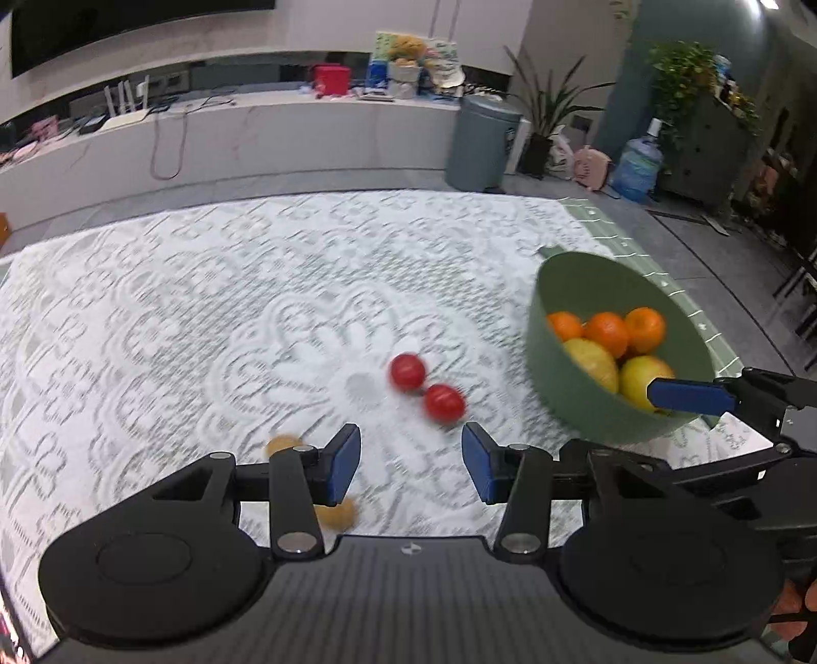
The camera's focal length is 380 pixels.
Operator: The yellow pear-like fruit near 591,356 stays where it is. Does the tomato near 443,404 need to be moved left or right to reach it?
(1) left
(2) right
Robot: (2) right
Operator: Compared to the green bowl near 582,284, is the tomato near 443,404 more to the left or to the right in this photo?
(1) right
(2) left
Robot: (2) left
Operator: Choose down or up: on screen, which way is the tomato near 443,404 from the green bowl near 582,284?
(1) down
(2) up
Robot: (1) down
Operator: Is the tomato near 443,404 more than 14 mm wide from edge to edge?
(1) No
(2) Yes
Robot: (2) Yes
